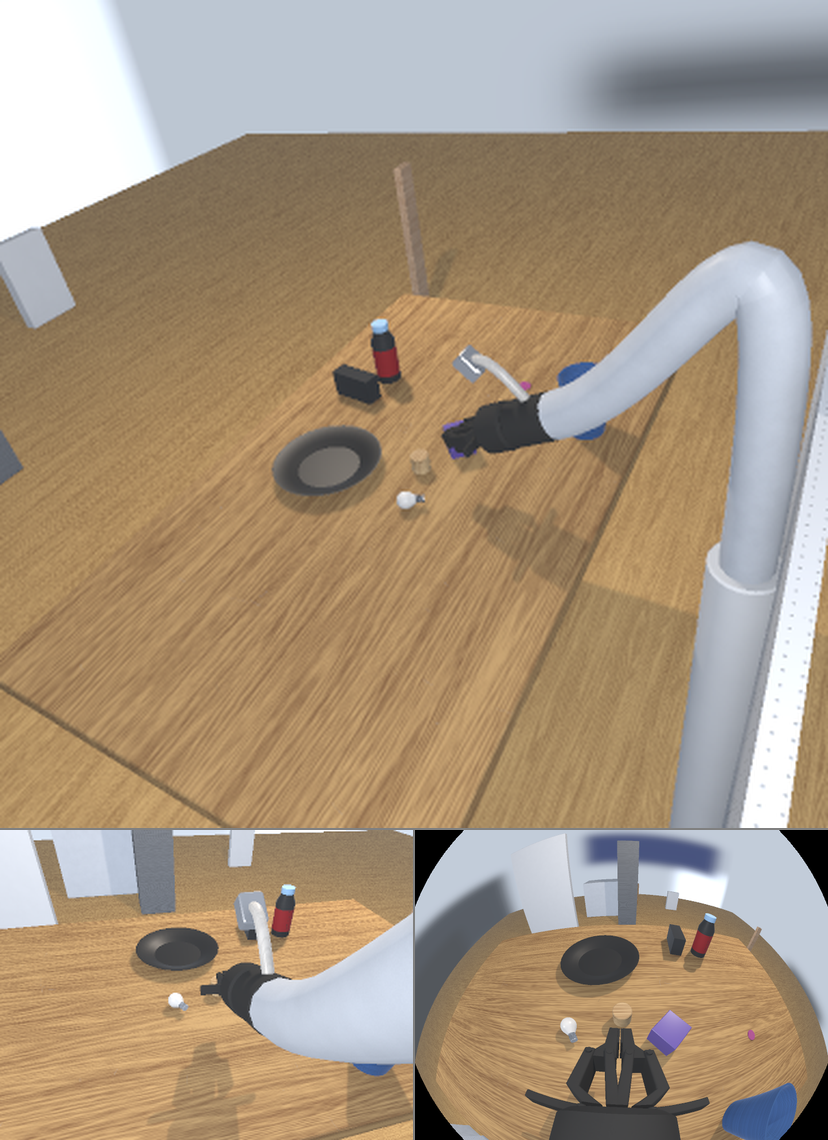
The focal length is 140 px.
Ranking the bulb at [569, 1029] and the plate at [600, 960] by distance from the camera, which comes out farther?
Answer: That would be the plate.
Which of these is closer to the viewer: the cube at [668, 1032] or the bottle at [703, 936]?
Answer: That would be the cube.
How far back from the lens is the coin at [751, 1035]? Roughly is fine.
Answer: Approximately 0.18 meters.
